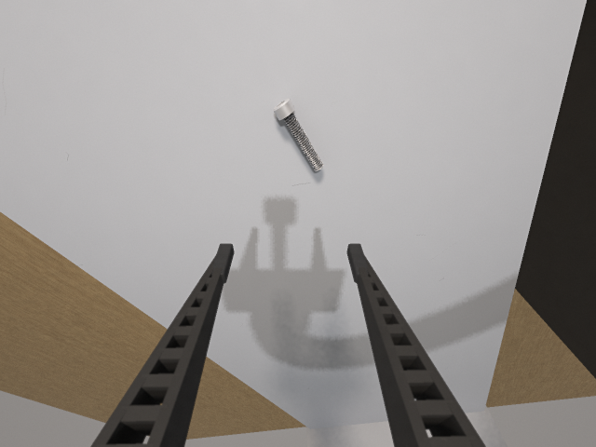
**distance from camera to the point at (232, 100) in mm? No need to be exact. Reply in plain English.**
Around 186 mm.

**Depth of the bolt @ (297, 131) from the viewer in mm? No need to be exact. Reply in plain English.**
Depth: 189 mm.

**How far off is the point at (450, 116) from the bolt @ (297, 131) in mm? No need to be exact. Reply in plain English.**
Approximately 127 mm.

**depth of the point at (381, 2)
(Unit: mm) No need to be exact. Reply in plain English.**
The camera is 151 mm from the point at (381, 2).

